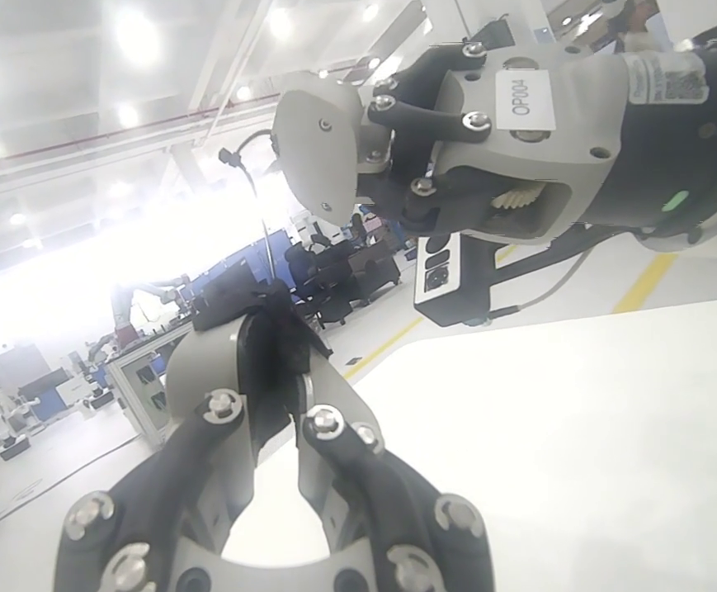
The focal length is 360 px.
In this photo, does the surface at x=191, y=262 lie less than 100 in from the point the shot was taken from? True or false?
False.
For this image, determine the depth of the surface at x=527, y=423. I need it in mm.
Around 463 mm.
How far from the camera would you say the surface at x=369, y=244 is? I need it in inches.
Around 210.2 in.
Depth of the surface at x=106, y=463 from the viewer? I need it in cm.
Around 318.3 cm.
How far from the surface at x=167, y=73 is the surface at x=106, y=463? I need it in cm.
Around 641.1 cm.
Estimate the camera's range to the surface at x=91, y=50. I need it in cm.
Around 516.9 cm.
